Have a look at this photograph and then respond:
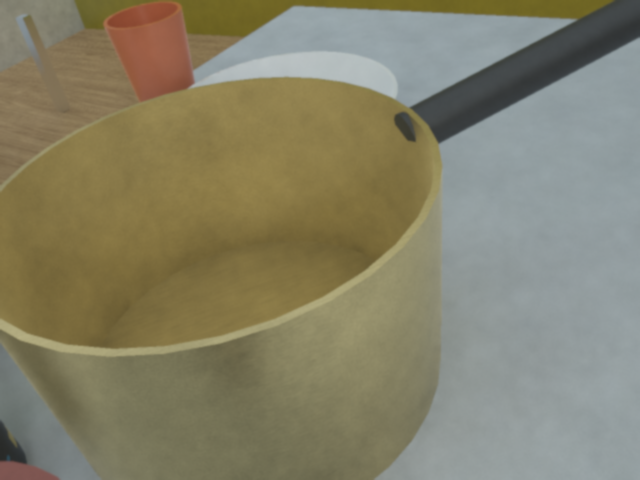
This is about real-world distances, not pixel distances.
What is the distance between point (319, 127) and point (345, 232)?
71 mm

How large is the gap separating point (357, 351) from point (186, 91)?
0.19 meters

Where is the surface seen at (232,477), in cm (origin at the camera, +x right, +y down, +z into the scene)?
(-3.3, 8.9, 22.9)

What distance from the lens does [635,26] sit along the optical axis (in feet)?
0.96

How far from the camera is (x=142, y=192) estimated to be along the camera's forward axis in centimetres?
35.5

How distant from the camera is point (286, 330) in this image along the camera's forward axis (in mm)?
189

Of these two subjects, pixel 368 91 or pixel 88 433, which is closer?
pixel 88 433

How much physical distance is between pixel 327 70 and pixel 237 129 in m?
0.21

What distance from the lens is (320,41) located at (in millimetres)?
691

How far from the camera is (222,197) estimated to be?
380mm

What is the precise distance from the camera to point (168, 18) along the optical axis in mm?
490

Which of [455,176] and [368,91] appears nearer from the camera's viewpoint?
[368,91]

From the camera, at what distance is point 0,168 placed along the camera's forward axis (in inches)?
83.52

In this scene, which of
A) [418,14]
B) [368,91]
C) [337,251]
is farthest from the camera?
[418,14]

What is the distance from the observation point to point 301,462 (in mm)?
232

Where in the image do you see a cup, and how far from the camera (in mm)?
[152,48], 495 mm

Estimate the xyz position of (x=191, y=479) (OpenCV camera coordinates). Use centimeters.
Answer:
(-4.8, 9.0, 23.0)

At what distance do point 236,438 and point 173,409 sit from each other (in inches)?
1.04
